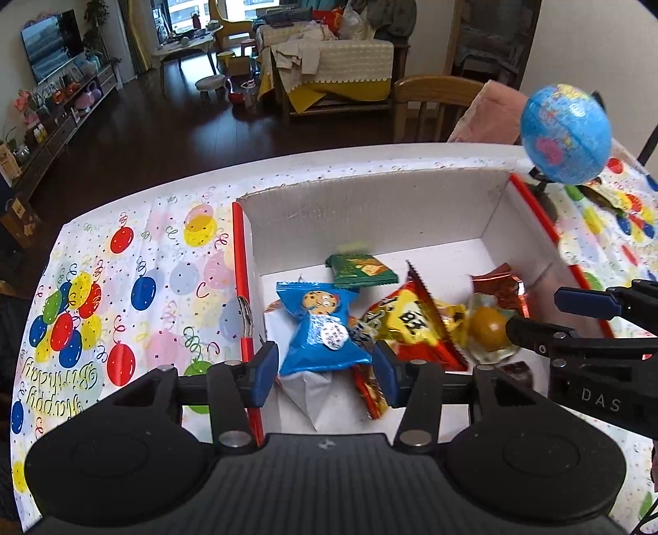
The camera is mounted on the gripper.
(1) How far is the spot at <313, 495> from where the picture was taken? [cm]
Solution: Around 4.4 cm
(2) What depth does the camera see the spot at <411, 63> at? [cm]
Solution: Around 160.8 cm
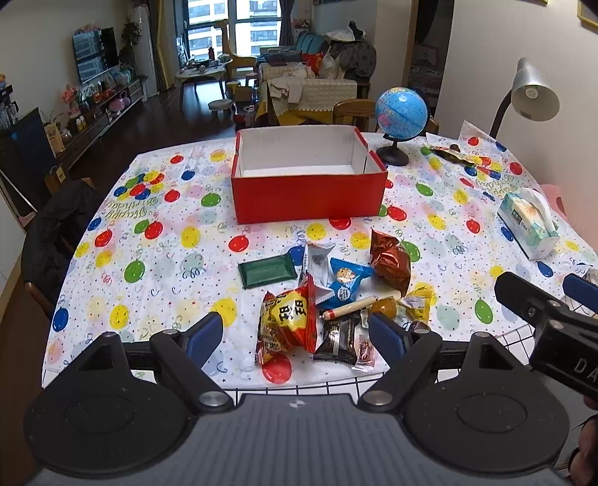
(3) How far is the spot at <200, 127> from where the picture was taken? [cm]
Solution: Around 265.9 cm
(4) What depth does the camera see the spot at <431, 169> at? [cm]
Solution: Around 67.8 cm
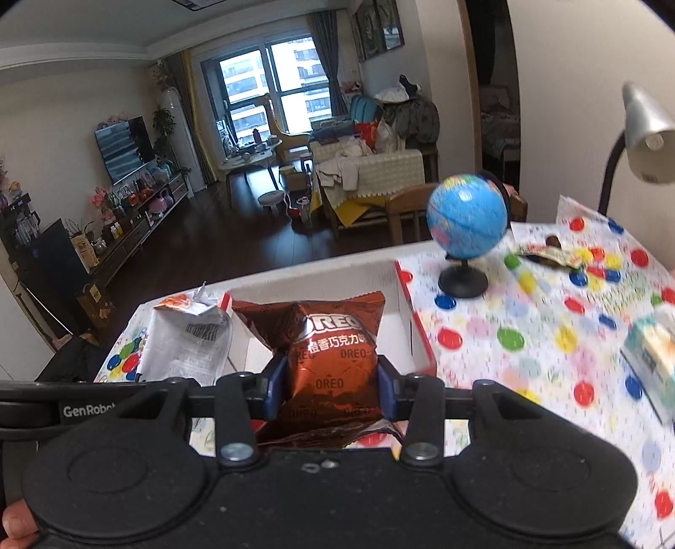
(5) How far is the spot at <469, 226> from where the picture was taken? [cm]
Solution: Around 42.1 cm
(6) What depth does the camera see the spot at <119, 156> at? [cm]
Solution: Around 285.9 cm
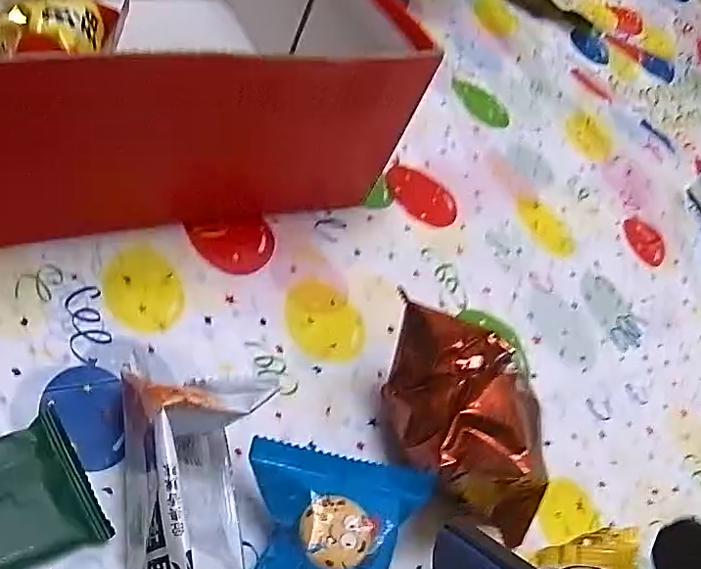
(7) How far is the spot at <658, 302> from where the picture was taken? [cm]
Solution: Around 46.2 cm
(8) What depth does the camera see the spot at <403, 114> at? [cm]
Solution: Around 33.8 cm
